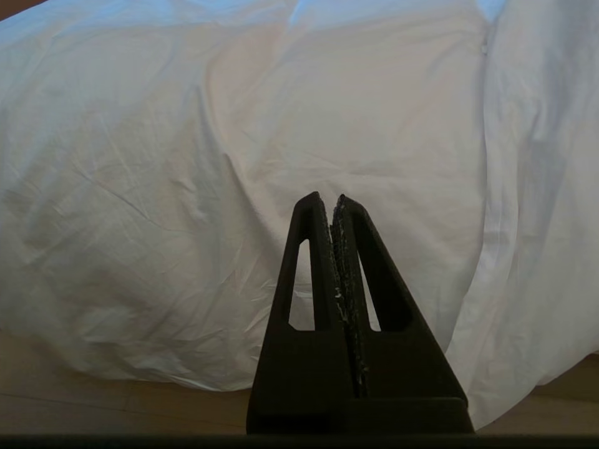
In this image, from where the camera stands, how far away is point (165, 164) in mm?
450

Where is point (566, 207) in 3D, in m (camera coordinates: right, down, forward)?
(0.244, -0.015, 0.363)

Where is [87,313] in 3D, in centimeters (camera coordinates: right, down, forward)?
(-29.4, 12.3, 55.4)

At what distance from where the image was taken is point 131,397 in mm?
806

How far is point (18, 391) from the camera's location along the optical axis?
2.702ft

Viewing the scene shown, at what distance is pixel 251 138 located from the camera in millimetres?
438

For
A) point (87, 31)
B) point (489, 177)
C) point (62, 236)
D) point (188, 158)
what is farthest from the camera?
point (87, 31)

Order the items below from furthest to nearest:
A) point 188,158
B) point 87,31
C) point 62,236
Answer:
1. point 87,31
2. point 62,236
3. point 188,158

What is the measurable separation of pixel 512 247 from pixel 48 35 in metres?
0.64

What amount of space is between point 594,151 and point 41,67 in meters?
0.62

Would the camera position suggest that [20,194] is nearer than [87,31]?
Yes

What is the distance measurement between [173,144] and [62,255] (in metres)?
0.21

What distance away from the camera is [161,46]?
49.9 centimetres

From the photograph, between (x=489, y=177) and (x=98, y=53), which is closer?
(x=489, y=177)

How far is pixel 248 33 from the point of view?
55.9 centimetres

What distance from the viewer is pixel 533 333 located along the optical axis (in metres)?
0.37

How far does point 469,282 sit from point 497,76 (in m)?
0.23

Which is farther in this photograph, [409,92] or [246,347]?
[246,347]

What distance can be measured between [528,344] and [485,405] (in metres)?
0.07

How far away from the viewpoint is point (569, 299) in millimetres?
357

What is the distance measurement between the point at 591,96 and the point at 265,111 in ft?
1.08

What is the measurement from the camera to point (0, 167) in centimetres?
47.7

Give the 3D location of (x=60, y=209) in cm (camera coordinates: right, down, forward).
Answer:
(-28.4, -1.8, 47.5)
